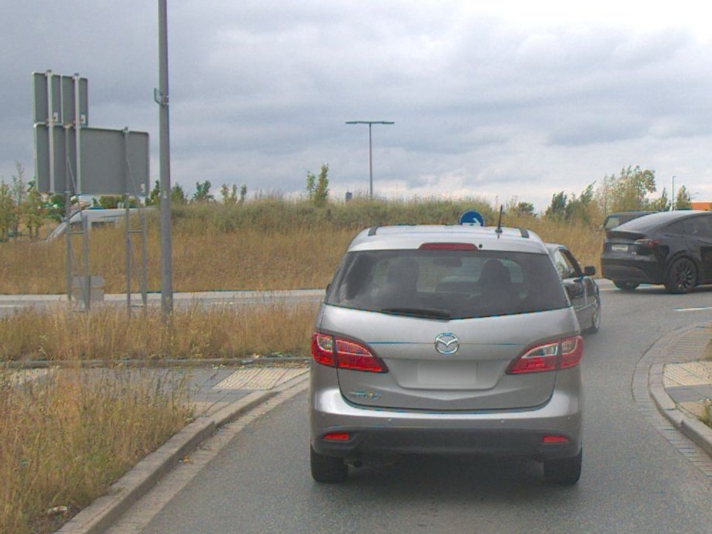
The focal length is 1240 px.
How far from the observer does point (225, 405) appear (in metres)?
11.2

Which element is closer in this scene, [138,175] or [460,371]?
[460,371]

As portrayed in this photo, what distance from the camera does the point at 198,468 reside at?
8.48m

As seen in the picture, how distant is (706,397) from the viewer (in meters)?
11.2

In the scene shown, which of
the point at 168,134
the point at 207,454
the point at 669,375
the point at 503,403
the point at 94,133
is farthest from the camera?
the point at 94,133

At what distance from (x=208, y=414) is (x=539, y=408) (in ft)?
13.3

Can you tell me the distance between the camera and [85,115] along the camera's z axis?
17321 mm

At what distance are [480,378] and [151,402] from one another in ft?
10.3

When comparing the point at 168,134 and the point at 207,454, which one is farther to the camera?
the point at 168,134

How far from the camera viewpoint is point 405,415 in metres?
7.21

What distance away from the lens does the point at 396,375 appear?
7.29m

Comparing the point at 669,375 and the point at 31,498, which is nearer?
the point at 31,498

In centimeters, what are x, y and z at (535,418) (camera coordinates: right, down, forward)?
(104, 84, 715)

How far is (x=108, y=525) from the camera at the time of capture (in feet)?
22.0

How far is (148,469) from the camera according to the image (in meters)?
7.92

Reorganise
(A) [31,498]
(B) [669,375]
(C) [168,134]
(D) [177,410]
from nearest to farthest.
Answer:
(A) [31,498] → (D) [177,410] → (B) [669,375] → (C) [168,134]

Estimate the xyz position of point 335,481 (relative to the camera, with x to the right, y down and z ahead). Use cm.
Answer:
(-11, 121, 741)

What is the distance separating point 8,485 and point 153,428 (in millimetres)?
2798

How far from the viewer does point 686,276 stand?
24485 millimetres

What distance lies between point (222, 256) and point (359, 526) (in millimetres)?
24027

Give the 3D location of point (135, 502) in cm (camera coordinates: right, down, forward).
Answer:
(-126, 128, 725)

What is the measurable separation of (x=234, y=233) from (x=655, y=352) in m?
20.3

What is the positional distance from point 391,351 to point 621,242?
1790 cm
